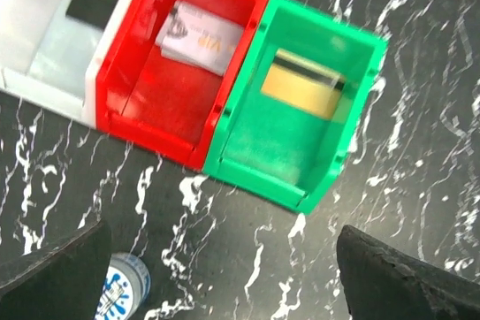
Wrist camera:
Should the gripper translate right or left in the image frame to increase separation from the green bin seen at (x=275, y=159)?
left
Horizontally in the photo, is the path from the green bin seen at (x=275, y=159) to the red bin seen at (x=160, y=102) to the right or to the left?
left
Which side of the image would the flat black card seen at (x=91, y=3) move toward on its way to the green bin seen at (x=275, y=159), the left or the right?
right
